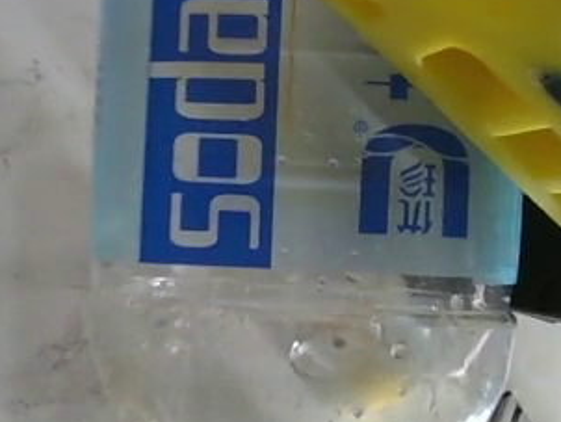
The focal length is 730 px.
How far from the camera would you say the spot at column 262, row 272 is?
3.6 in
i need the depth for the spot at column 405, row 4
2.9 in
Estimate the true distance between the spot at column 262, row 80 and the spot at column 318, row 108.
0.3 in
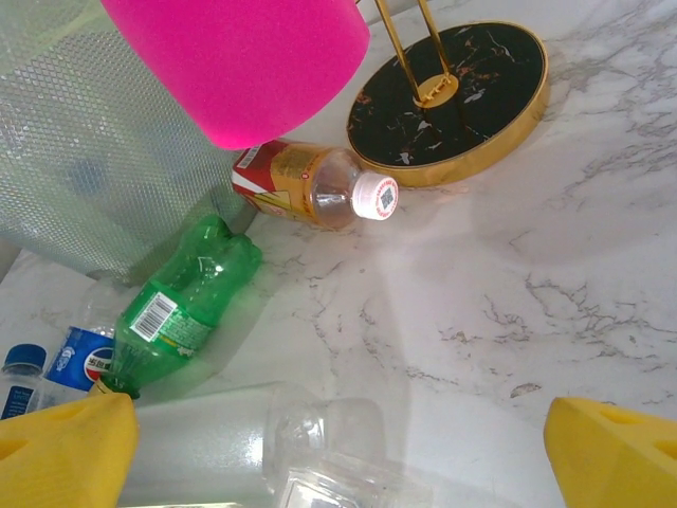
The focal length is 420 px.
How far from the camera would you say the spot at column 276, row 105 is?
5.8 in
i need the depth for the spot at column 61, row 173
10.5 in
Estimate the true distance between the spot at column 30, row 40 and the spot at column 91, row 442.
9.2 in
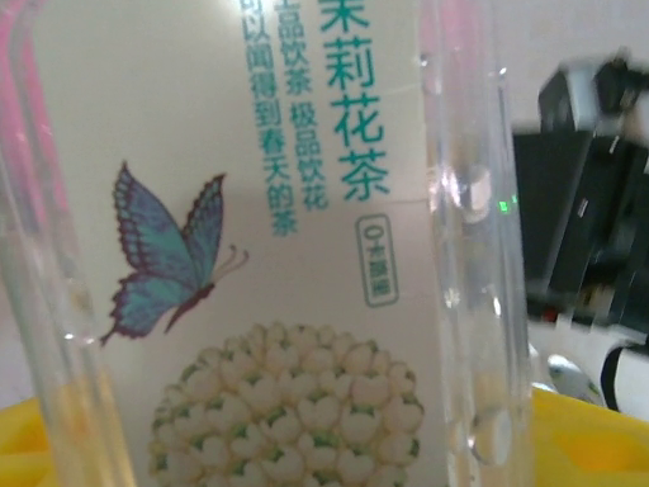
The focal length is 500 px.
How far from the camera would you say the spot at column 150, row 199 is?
2.4 in
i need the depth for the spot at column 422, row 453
2.5 in
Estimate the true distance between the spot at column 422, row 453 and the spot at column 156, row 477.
1.3 in
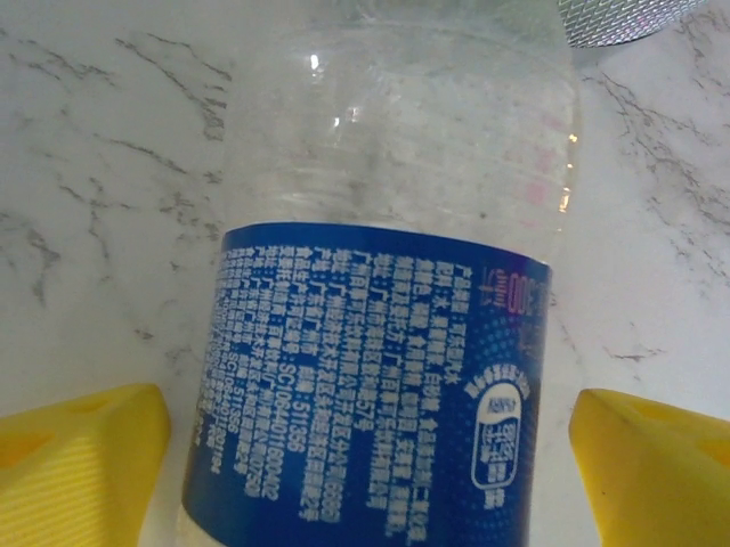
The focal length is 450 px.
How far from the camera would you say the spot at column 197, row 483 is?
2.4 in
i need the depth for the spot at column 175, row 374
3.8 in
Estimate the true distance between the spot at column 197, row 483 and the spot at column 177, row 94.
3.3 in
